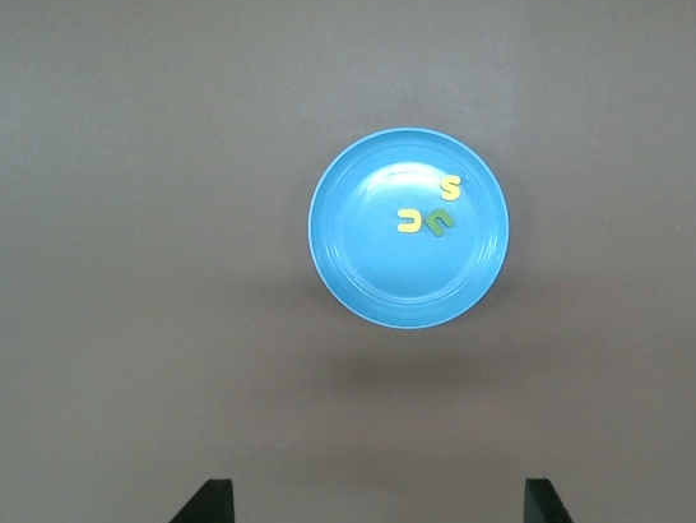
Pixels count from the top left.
Taken left-right from the claw, the blue plate at column 358, row 265 is located 4.5 cm to the left.
In the wrist camera image, pointing straight at the blue plate at column 358, row 265 requires the gripper to move up.
As far as I can tell, the blue plate at column 358, row 265 is 51.0 cm from the camera.
